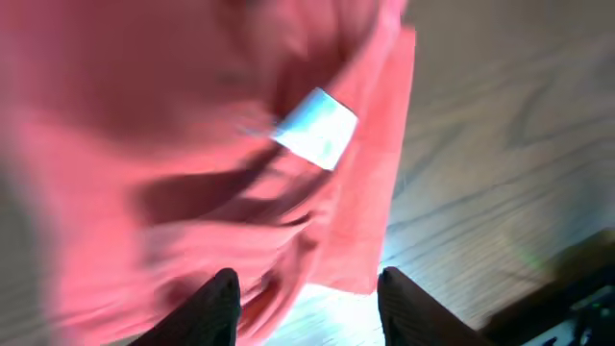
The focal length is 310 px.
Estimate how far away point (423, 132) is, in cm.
24.6
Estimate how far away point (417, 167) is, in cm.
25.1
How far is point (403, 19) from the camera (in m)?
0.223
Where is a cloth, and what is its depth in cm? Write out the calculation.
Pixel: (157, 85)
Opposite edges: (12, 172), (395, 172)
Size in pixels = 395 - 12 = 383 px
True size ≈ 25.4 cm
Distance from the camera = focal length · true size / size in pixels = 310 · 25.4 / 383 = 20.6 cm
